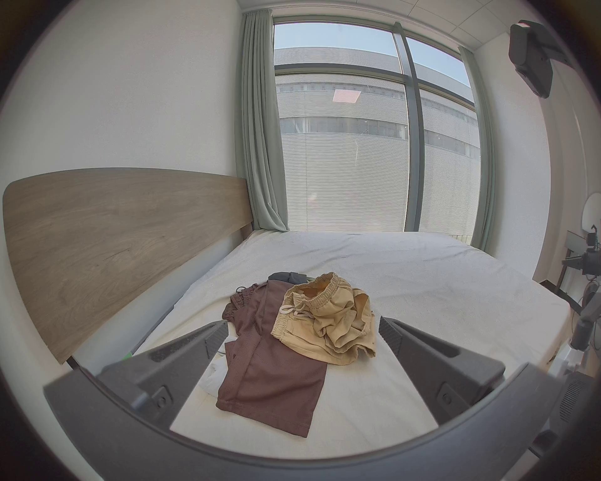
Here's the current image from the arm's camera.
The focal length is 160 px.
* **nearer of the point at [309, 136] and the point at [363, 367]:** the point at [363, 367]
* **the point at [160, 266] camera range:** 0.5m
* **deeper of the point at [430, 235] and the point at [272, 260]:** the point at [430, 235]
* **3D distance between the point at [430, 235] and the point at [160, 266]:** 1.9m
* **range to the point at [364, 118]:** 1.3m
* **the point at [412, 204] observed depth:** 1.4m
